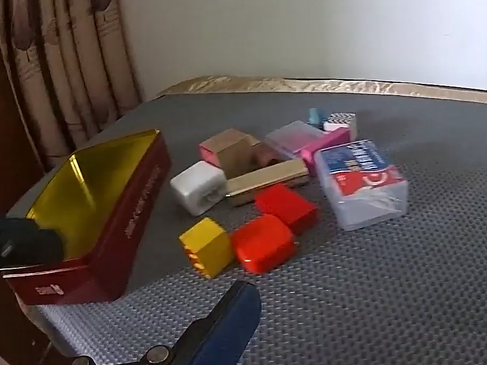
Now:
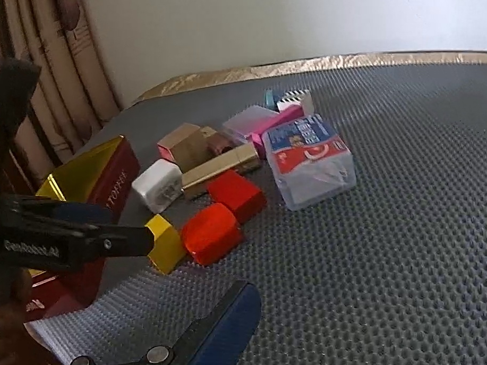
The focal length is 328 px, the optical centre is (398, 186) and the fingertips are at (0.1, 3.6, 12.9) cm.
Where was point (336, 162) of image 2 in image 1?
[392, 190]
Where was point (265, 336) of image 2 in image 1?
[310, 341]
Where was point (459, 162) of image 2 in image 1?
out of view
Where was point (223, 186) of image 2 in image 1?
[273, 198]
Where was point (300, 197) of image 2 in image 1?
[355, 219]
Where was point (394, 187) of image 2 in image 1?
[442, 218]
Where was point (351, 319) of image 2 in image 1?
[394, 330]
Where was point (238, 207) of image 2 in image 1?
[293, 221]
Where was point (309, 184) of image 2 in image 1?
[365, 208]
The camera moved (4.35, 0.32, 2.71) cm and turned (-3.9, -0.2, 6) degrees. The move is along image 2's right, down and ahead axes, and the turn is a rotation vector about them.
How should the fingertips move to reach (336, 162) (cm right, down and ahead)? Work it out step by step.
Match in image 1: (392, 190)
Lens distortion: small
Corrected for the turn = (392, 190) rotated by (3.9, 0.2, -6) degrees = (392, 168)
Parallax in x = 392 − 336 = 56 px
Pixels from centre = 392 − 398 = -6 px
Depth = (focal length × move right − pixels from centre × move ahead) / parallax = (328 × 4.35 − (-6) × 2.71) / 56 = (1426.8 − (-16.26)) / 56 = 1443.06 / 56 = 25.8 cm
Right of the camera = (x − centre x) × depth / focal length = (336 − 398) × 25.8 / 328 = -4.9 cm
Down from the camera = (y − centre y) × depth / focal length = (162 − 186) × 25.8 / 328 = -1.9 cm
From the fingertips = (right, down, depth) − fingertips = (-4.9, -1.9, 25.8) − (0.1, 3.6, 12.9) = (-5.0, -5.5, 12.9) cm
Would closing now pinch that exact spot? no
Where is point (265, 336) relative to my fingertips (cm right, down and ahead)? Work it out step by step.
Match in image 1: (310, 341)
Lens distortion: too large to triangulate
Depth ≈ 18.0 cm
Right of the camera ≈ -8.4 cm
Down from the camera ≈ 9.5 cm
From the fingertips = (right, down, depth) − fingertips = (-8.4, 9.5, 18.0) − (0.1, 3.6, 12.9) = (-8.5, 5.9, 5.1) cm
Would closing now pinch that exact spot? no
